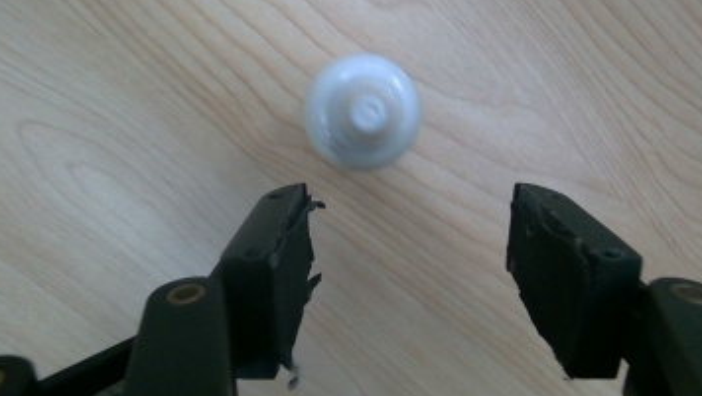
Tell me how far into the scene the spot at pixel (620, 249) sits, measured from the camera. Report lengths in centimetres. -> About 6.8 cm
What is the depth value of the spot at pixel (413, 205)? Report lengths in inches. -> About 6.4 in
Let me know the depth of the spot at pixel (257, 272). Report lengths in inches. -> About 2.8 in
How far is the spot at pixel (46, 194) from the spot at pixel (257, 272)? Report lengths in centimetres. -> About 13.1 cm
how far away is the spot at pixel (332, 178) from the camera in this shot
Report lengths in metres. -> About 0.161 m
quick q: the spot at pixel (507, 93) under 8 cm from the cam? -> No
